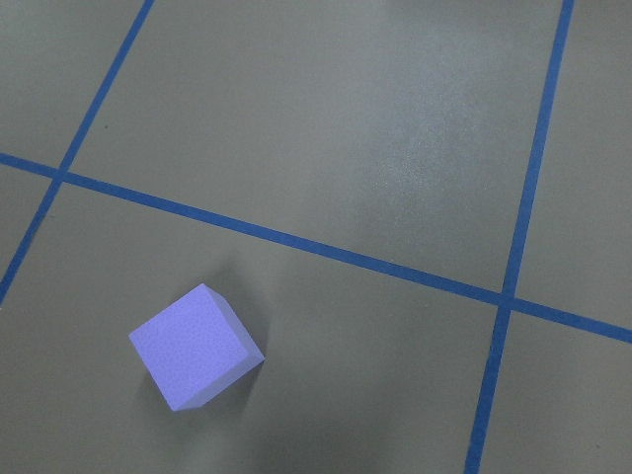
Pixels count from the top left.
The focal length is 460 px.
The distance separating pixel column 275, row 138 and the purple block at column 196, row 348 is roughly 20.0 centimeters.
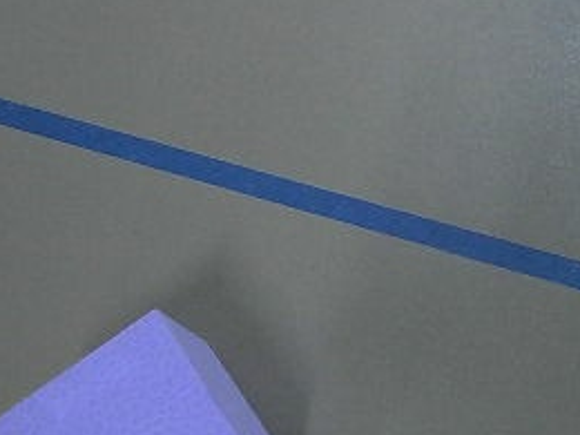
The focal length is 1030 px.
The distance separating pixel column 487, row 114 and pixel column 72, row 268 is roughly 16.5 centimeters.
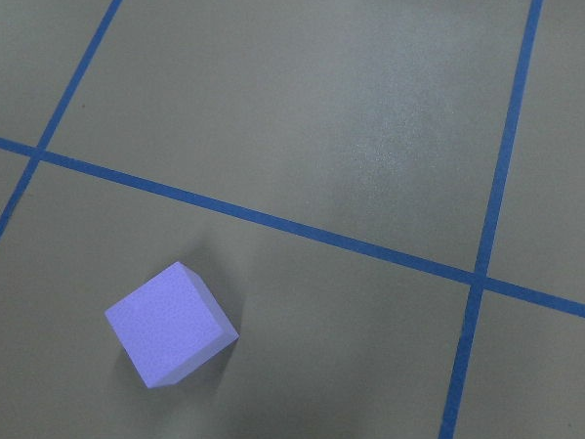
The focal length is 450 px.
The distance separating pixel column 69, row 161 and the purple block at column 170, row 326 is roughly 20.4 centimeters.
